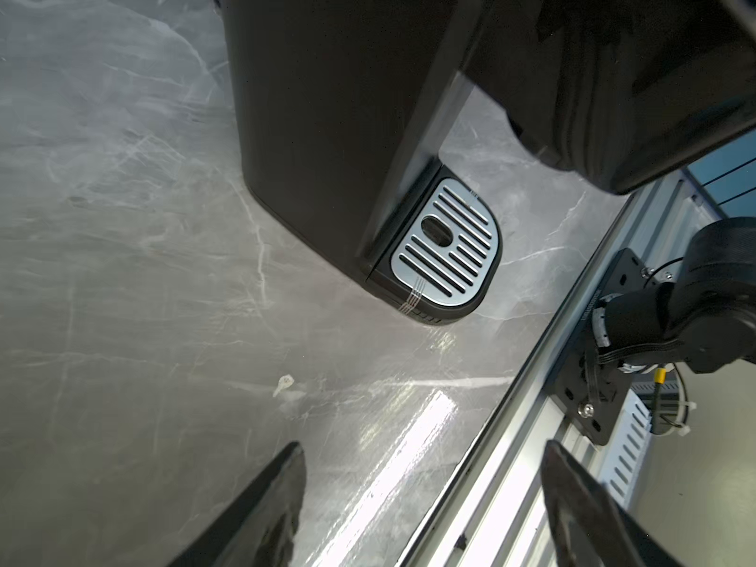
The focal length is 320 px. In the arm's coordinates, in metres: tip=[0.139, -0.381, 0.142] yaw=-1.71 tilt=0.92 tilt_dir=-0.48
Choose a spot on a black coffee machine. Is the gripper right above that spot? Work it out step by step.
Black coffee machine: at (380, 91)
Where the gripper would land: (346, 434)
Error right in the image ~ -0.024 m, ignoring height (the point only appears right of the landing spot because of the viewpoint)
Error up in the image ~ 0.110 m
Image right, in the arm's axes = (cos(yaw), sin(yaw)) = (cos(-1.71), sin(-1.71)) = (-0.139, -0.990)
Image up, in the arm's axes = (-sin(yaw), cos(yaw)) = (0.990, -0.139)
Move = error right * image right + error up * image up = -0.024 * (-0.139, -0.990) + 0.110 * (0.990, -0.139) = (0.112, 0.008) m
New position = tip + move = (0.139, -0.381) + (0.112, 0.008) = (0.251, -0.373) m
Distance to move = sqrt(0.112**2 + 0.008**2) = 0.112 m
Lined up (within 0.02 m)? 0.112 >= 0.02, so no
